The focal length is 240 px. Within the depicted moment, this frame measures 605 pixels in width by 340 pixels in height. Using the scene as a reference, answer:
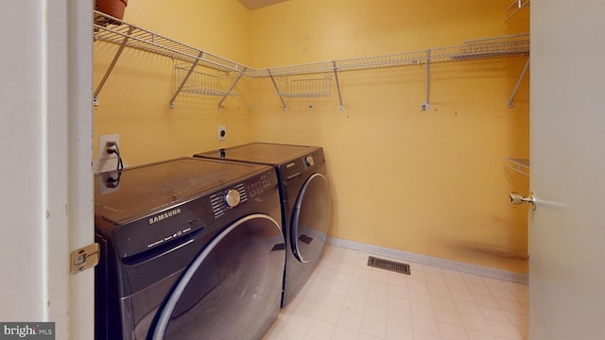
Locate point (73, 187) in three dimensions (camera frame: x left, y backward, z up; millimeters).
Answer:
(416, -443, -32)

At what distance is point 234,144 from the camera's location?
2.22 metres

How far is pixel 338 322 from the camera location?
1.39 m

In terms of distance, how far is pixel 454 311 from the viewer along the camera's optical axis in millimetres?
1477

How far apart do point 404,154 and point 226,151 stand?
1.37 metres

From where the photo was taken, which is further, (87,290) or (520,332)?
(520,332)

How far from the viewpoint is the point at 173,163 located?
4.54 feet

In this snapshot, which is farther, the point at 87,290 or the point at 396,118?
the point at 396,118

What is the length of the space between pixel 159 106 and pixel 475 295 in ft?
7.77

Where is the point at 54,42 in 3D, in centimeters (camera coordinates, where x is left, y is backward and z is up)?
(41, -40, 21)

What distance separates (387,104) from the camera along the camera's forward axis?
1.94 m

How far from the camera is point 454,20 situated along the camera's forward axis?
1708mm

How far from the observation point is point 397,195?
1.99 meters

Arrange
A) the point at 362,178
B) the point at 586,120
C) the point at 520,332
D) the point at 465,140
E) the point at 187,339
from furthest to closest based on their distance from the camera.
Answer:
1. the point at 362,178
2. the point at 465,140
3. the point at 520,332
4. the point at 187,339
5. the point at 586,120

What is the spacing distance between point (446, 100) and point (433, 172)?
53cm

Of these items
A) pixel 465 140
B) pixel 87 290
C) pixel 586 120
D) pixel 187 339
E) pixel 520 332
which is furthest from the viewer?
pixel 465 140

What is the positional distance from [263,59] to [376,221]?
5.97 ft

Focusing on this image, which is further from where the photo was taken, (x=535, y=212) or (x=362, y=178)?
(x=362, y=178)

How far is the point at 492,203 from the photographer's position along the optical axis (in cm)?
173

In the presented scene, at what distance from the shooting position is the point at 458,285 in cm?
170

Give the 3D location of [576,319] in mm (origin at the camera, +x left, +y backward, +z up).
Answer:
(-748, -667, -410)

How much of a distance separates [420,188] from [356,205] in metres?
0.53

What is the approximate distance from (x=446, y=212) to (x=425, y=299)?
654 millimetres
